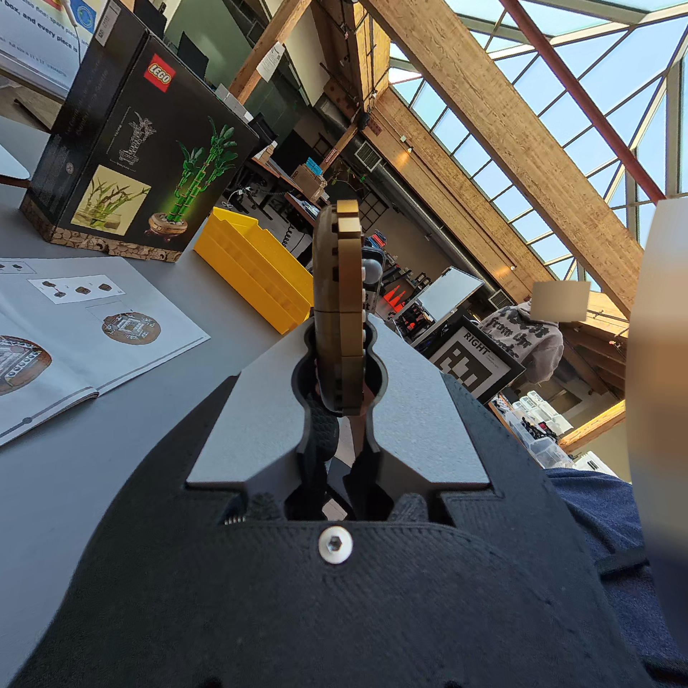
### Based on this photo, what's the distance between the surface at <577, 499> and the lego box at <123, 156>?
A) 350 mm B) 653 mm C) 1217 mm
B) 653 mm

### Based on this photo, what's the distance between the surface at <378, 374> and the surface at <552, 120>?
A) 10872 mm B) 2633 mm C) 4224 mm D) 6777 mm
D) 6777 mm

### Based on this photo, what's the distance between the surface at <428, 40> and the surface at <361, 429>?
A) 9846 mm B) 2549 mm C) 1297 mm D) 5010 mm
D) 5010 mm

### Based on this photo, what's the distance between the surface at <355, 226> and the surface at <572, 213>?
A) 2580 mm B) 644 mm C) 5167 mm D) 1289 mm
C) 5167 mm

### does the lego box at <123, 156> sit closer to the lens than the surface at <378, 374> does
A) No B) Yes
A) No

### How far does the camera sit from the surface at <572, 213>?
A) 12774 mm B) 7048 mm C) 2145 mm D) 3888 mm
D) 3888 mm

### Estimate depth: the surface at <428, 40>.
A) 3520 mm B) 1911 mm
A) 3520 mm

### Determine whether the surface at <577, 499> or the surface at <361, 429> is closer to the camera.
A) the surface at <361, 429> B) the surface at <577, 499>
B) the surface at <577, 499>

